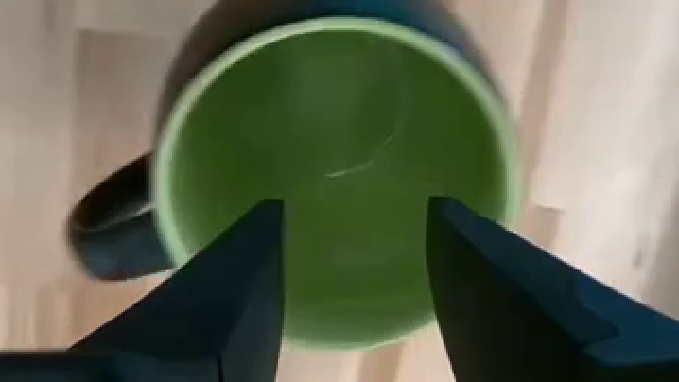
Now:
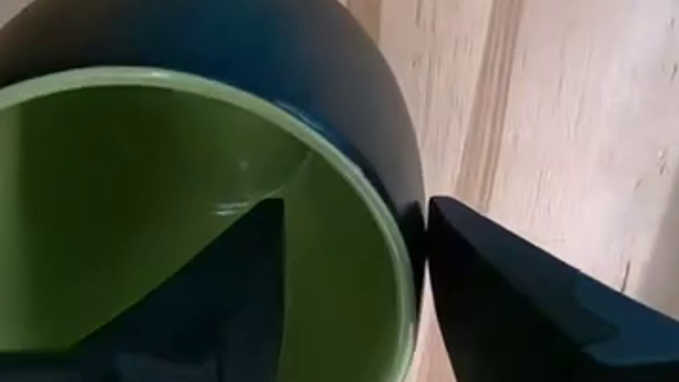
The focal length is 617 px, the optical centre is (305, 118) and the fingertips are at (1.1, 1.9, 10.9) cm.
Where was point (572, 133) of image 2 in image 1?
[602, 121]
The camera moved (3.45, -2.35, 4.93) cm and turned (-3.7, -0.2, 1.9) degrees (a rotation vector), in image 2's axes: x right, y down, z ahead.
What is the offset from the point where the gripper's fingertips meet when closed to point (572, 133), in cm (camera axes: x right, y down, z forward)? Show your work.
Same point in image 1: (602, 121)
Lens distortion: small
With the camera's turn undone = (602, 121) rotated by (3.7, 0.2, -1.9) degrees = (605, 71)
Parallax in y = 71 - 133 = -62 px
Pixels from centre = 71 - 118 = -47 px
Depth = (focal length * move down - pixels from centre * move ahead) / parallax = (617 * (-2.35) - (-47) * 4.93) / (-62) = (-1449.95 - (-231.71)) / (-62) = -1218.24 / (-62) = 19.6 cm
Right of the camera = (x - centre x) * depth / focal length = (572 - 305) * 19.6 / 617 = 8.5 cm
Down from the camera = (y - centre y) * depth / focal length = (133 - 118) * 19.6 / 617 = 0.5 cm
Offset = (right, down, depth) - fingertips = (8.5, 0.5, 19.6) - (1.1, 1.9, 10.9) = (7.4, -1.4, 8.7) cm
If I closed now, would that point be between the fingertips? no
